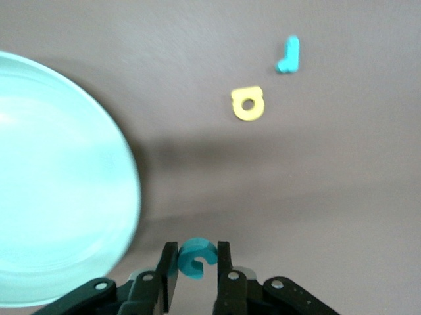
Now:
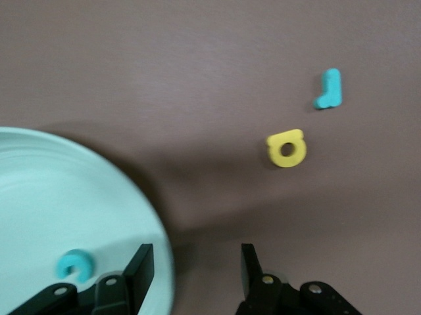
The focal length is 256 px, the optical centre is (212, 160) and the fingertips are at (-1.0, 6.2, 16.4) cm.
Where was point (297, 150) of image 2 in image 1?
[256, 107]
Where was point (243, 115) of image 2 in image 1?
[213, 69]
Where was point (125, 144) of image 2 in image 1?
[109, 85]
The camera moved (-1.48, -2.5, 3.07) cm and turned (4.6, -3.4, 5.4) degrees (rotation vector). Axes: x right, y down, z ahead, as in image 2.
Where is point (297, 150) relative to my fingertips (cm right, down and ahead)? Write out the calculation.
Same point in image 1: (256, 107)
Lens distortion: small
Without the rotation = (256, 107) rotated by (-4.6, 3.4, -5.4) degrees = (267, 123)
Disparity in x = 267 - 297 = -30 px
Pixels from centre = 267 - 212 = 55 px
Depth = (focal length * move right - pixels from centre * move ahead) / disparity = (256 * (-1.48) - 55 * 3.07) / (-30) = (-378.88 - 168.85) / (-30) = -547.73 / (-30) = 18.3 cm
Right of the camera = (x - centre x) * depth / focal length = (297 - 212) * 18.3 / 256 = 6.1 cm
Down from the camera = (y - centre y) * depth / focal length = (150 - 160) * 18.3 / 256 = -0.7 cm
From the fingertips = (right, down, depth) - fingertips = (6.1, -0.7, 18.3) - (-1.0, 6.2, 16.4) = (7.1, -6.9, 1.9) cm
Between the fingers? no
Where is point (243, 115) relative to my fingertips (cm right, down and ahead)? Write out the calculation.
Same point in image 1: (213, 69)
Lens distortion: small
Without the rotation = (213, 69) rotated by (-4.6, 3.4, -5.4) degrees = (221, 91)
Disparity in y = 91 - 115 = -24 px
Pixels from centre = 91 - 160 = -69 px
Depth = (focal length * move down - pixels from centre * move ahead) / disparity = (256 * (-2.5) - (-69) * 3.07) / (-24) = (-640 - (-211.83)) / (-24) = -428.17 / (-24) = 17.8 cm
Right of the camera = (x - centre x) * depth / focal length = (243 - 212) * 17.8 / 256 = 2.2 cm
Down from the camera = (y - centre y) * depth / focal length = (115 - 160) * 17.8 / 256 = -3.1 cm
From the fingertips = (right, down, depth) - fingertips = (2.2, -3.1, 17.8) - (-1.0, 6.2, 16.4) = (3.2, -9.3, 1.4) cm
Between the fingers? no
